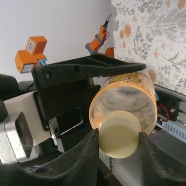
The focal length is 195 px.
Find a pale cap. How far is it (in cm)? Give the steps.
Position in the image: (119, 138)
Edge pixels: (115, 157), (122, 110)
Size in the image = sqrt((122 - 115)^2 + (157 - 110)^2) = 48 px
True size ≈ 3.5 cm
Distance = focal length * true size / size in the image = 195 * 3.5 / 48 = 14.2 cm
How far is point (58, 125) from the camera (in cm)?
24.1
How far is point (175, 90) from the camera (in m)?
0.520
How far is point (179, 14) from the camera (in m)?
0.449
